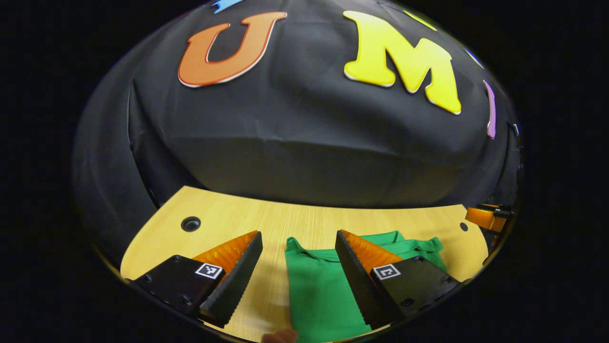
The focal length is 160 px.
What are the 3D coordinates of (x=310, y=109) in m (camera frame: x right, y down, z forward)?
(0.014, -0.141, 0.263)

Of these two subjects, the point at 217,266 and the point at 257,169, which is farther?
the point at 257,169

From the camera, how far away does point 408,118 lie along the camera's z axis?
0.240m

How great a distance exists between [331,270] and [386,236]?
14.9 cm

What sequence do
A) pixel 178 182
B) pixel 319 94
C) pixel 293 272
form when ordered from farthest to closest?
pixel 178 182, pixel 319 94, pixel 293 272

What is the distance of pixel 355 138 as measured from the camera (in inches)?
11.04

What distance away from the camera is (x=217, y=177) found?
1.172ft

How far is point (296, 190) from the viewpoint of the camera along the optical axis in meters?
0.358

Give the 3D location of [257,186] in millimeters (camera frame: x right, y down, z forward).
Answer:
(-113, 33, 364)

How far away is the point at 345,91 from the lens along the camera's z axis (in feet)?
0.783

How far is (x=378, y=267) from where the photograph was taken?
0.067 m

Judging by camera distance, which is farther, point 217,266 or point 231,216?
point 231,216

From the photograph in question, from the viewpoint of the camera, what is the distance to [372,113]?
0.822ft

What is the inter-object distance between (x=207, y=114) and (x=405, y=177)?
50.1 centimetres

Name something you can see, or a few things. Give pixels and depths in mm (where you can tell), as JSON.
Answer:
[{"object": "green shirt", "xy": [314, 290]}, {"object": "wooden table", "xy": [224, 223], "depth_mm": 277}]

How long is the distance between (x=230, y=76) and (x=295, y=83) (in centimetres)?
14.8

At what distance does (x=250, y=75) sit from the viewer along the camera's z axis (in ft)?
0.767

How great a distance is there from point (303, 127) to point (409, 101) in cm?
23.7
